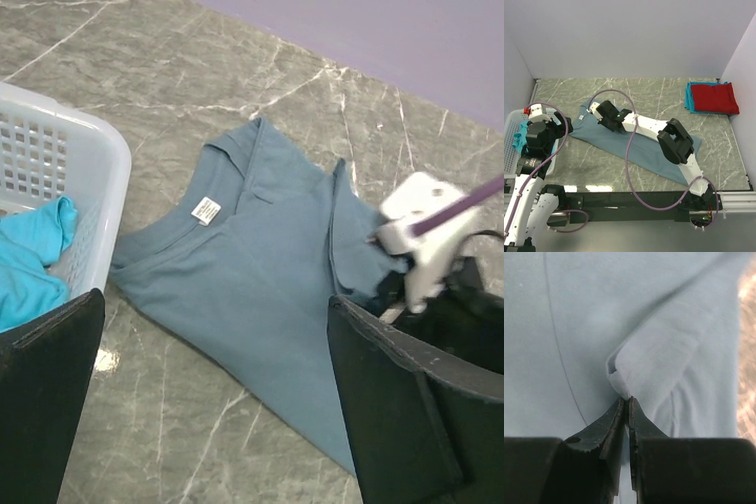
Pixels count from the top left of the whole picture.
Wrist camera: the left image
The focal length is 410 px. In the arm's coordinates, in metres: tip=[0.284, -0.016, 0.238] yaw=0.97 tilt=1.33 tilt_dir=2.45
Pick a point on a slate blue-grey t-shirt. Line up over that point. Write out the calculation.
Slate blue-grey t-shirt: at (253, 284)
Where the gripper would land: (134, 382)
Offset right in the picture ≈ 0.106 m
Offset up in the picture ≈ 0.098 m
Picture right, in the arm's axes = (cos(yaw), sin(yaw)) = (cos(0.97), sin(0.97)) = (0.565, 0.825)
Picture up, in the arm's axes = (-sin(yaw), cos(yaw)) = (-0.825, 0.565)
Move = offset right × picture right + offset up × picture up = 0.106 × (0.565, 0.825) + 0.098 × (-0.825, 0.565) = (-0.021, 0.143) m
New position = tip + move = (0.284, -0.016) + (-0.021, 0.143) = (0.263, 0.127) m
Distance to move = √((-0.021)² + 0.143²) = 0.145 m
Lined up before the move (within 0.02 m)? 0.145 ≥ 0.02, so no
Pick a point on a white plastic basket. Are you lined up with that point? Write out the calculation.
White plastic basket: at (86, 147)
Where the gripper would land: (134, 382)
Offset right in the picture ≈ -0.064 m
Offset up in the picture ≈ 0.153 m
Picture right, in the arm's axes = (cos(yaw), sin(yaw)) = (cos(0.97), sin(0.97)) = (0.565, 0.825)
Picture up, in the arm's axes = (-sin(yaw), cos(yaw)) = (-0.825, 0.565)
Move = offset right × picture right + offset up × picture up = -0.064 × (0.565, 0.825) + 0.153 × (-0.825, 0.565) = (-0.162, 0.034) m
New position = tip + move = (0.284, -0.016) + (-0.162, 0.034) = (0.122, 0.018) m
Distance to move = √((-0.162)² + 0.034²) = 0.166 m
Lined up (within 0.02 m)? 0.166 ≥ 0.02, so no
